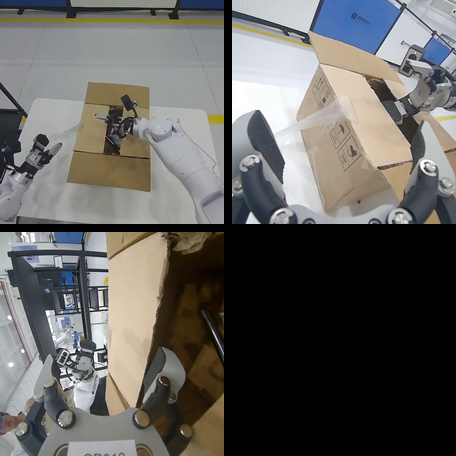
Prompt: Of the two, point x=313, y=111 and the box at x=342, y=134, which one is farther back?
Response: point x=313, y=111

Prompt: i need the depth for point x=288, y=213
Measure in inches.
Response: 2.3 inches

Prompt: What's the depth to point x=285, y=47, in inches?
Response: 79.9 inches

Prompt: Let me know the depth of point x=382, y=120. Measure in inches.
Response: 11.4 inches

Prompt: What's the camera's distance to point x=360, y=105, in inches?
Response: 11.3 inches

